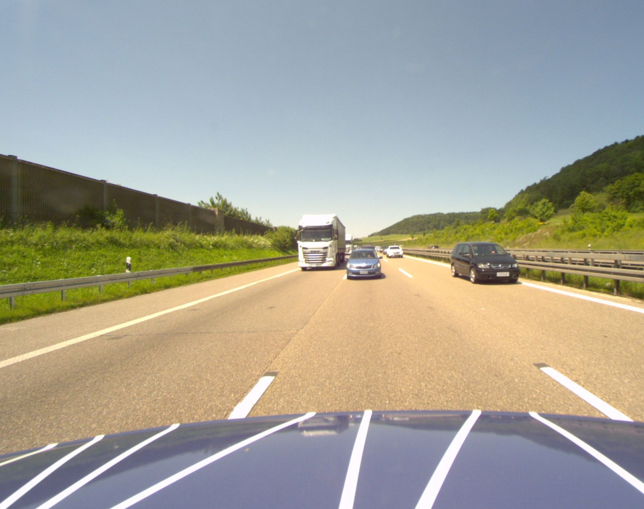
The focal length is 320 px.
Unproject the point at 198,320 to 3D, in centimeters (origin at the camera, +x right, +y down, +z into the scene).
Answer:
(-295, 163, 854)

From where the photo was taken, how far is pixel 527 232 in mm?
63992

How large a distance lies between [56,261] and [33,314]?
6576 millimetres

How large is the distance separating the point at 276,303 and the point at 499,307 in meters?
6.42

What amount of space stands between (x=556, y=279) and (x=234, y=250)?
2808cm

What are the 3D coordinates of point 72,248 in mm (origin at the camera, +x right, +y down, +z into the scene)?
(-11097, -279, 16537)

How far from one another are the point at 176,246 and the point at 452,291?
65.2 ft

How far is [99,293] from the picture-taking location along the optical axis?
12.1m

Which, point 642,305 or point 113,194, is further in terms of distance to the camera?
point 113,194

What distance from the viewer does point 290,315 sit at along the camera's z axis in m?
8.25

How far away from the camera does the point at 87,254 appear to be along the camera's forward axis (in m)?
16.8

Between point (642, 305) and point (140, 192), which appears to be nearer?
point (642, 305)

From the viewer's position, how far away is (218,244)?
101 feet

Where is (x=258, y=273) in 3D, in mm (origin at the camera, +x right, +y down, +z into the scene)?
(-4083, 1269, 22949)

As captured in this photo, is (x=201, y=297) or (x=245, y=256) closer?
(x=201, y=297)

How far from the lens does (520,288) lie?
10.6m

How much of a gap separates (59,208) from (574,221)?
62208mm

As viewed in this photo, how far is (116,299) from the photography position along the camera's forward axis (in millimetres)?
12192

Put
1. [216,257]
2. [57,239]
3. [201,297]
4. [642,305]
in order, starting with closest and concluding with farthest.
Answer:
[642,305] → [201,297] → [57,239] → [216,257]

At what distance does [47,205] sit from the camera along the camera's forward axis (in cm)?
1778

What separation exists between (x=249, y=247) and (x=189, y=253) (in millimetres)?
13649

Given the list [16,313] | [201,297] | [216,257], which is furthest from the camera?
[216,257]

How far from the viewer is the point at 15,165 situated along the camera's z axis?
1638 centimetres
